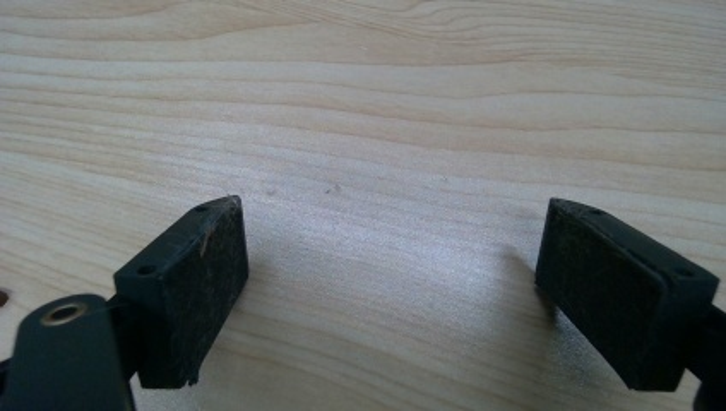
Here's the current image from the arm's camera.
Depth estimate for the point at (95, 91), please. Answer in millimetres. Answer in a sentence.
The point at (95, 91) has a depth from the camera of 130 millimeters.

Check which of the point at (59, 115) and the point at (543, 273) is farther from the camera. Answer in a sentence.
Between the point at (59, 115) and the point at (543, 273), the object deeper in the scene is the point at (59, 115).

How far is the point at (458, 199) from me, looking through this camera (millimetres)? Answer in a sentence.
From where the picture was taken, the point at (458, 199) is about 117 millimeters away.

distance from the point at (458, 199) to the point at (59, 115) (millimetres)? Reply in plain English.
Straight-line distance, the point at (458, 199) to the point at (59, 115): 137 millimeters.

